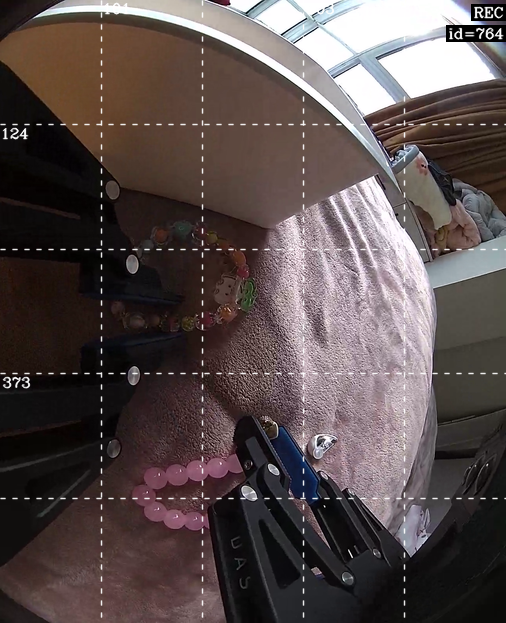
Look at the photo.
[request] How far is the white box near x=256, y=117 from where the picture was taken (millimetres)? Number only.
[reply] 67
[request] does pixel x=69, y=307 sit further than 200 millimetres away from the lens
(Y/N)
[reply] N
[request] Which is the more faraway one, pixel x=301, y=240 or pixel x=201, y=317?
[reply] pixel x=301, y=240
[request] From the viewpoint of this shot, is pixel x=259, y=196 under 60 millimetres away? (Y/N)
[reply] N
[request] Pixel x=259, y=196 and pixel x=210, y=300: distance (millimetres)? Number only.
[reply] 66
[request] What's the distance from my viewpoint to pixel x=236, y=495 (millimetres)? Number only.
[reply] 63
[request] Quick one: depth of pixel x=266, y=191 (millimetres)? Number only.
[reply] 120
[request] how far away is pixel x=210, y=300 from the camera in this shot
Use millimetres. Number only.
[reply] 129
